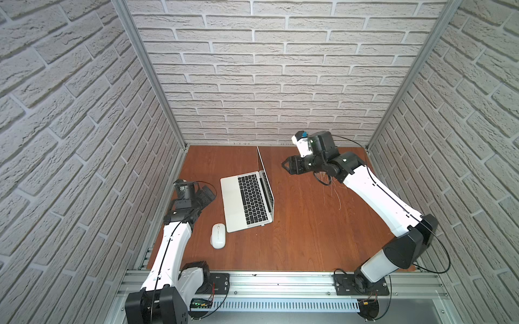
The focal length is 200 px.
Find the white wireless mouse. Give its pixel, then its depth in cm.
(218, 238), 84.2 cm
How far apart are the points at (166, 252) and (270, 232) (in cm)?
50.4
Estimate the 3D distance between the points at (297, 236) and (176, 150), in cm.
86.9
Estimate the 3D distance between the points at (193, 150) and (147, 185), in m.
0.378
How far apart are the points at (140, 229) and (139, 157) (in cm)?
32.1
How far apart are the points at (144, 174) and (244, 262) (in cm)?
58.9
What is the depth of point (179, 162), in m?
1.196
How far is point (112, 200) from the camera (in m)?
0.692
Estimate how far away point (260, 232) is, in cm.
88.9
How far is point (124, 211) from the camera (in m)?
0.757
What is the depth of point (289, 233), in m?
0.889
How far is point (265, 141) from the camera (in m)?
1.250
